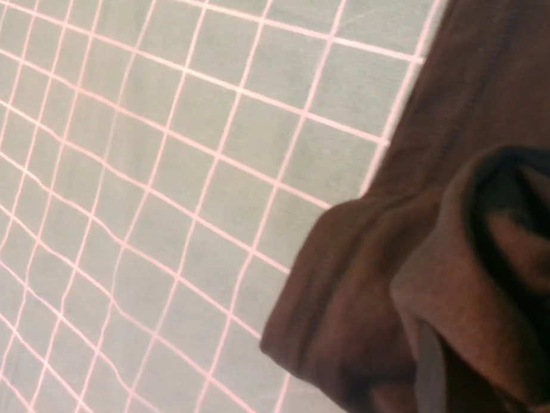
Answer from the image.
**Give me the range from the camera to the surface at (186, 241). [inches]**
Depth: 14.8 in.

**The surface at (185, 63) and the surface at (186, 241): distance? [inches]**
roughly 5.1 in

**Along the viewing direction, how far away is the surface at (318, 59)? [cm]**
Depth: 31.3 cm.

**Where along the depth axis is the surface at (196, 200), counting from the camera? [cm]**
It's about 37.2 cm away.

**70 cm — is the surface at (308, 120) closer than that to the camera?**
yes

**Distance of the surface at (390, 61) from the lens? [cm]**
I'd say 28.1 cm.

